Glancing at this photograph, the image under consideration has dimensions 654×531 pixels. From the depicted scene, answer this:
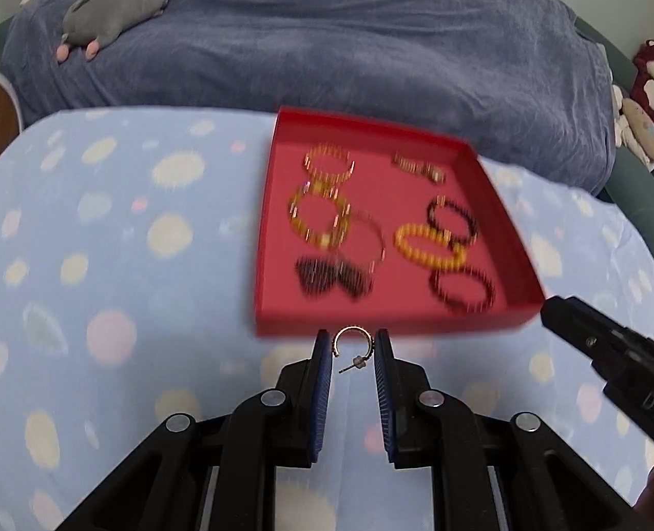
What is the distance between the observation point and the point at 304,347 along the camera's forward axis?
0.224 meters

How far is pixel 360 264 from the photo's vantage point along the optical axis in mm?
273

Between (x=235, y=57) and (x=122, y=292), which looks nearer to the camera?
(x=122, y=292)

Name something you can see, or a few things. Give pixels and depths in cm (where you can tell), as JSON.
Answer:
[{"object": "black bow", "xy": [330, 276], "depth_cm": 25.8}, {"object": "red tray", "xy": [382, 320], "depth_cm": 20.2}, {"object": "spotted cloth", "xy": [94, 240], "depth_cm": 23.8}, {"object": "yellow bead bracelet", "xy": [428, 243]}, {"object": "earring", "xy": [351, 340]}]

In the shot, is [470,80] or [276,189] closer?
[276,189]

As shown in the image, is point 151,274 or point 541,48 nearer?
point 151,274

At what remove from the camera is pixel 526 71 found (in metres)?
0.844

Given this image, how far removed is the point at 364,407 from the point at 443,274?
14.6cm

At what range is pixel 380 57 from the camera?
705mm

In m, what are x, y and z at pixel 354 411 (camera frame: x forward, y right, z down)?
(0.204, 0.018, 0.102)

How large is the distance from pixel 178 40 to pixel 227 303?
816 mm

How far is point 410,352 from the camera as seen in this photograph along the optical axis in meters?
0.234

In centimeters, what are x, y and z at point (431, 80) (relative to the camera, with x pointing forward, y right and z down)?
(70.9, 27.4, -49.8)

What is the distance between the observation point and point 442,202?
1.107 ft

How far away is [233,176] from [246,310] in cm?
15.2

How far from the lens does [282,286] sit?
24.8 centimetres

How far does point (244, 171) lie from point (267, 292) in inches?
5.75

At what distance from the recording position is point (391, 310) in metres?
0.253
